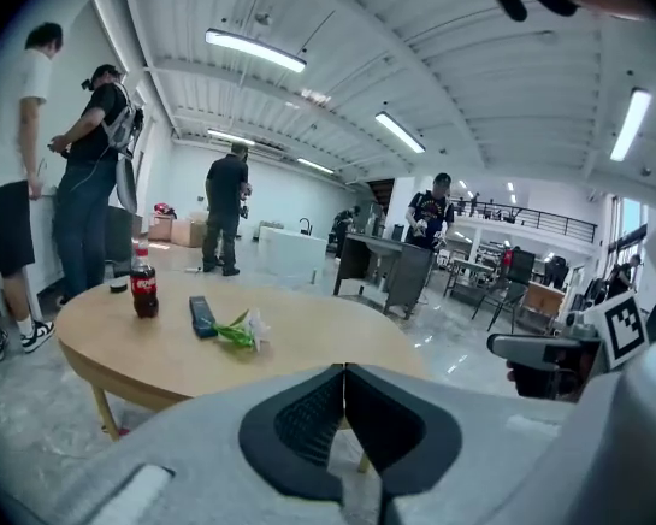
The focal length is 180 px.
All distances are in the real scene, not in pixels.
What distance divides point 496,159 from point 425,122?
5.462 feet

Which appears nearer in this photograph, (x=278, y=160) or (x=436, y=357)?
(x=436, y=357)

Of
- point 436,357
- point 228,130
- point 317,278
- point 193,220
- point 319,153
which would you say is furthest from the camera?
point 319,153

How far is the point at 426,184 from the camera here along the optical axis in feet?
13.09

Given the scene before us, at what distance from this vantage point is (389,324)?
576 mm

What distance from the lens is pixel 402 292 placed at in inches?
60.34

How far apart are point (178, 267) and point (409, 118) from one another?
13.457 ft

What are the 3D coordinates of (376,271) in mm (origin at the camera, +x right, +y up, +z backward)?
(565, -103, -2085)

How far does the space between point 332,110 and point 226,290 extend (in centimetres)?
369.2

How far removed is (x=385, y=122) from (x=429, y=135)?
107.2 cm

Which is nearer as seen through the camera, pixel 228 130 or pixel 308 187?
pixel 228 130

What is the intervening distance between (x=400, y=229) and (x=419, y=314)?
2908 mm

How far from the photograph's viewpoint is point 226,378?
25.4 cm

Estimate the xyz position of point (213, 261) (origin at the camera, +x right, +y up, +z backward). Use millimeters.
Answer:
(-1419, 22, -2094)

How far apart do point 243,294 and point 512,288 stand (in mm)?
3072

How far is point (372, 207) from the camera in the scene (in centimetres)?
482.9

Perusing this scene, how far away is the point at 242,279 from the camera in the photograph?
6.733 feet

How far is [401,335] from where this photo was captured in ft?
1.68

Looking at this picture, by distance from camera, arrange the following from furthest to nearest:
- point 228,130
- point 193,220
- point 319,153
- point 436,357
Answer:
1. point 319,153
2. point 228,130
3. point 193,220
4. point 436,357

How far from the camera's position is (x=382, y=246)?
62.08 inches

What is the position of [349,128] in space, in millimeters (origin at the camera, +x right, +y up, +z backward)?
(382, 2692, -3192)

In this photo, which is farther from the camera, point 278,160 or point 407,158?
point 278,160

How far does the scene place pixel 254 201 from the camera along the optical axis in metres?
4.93
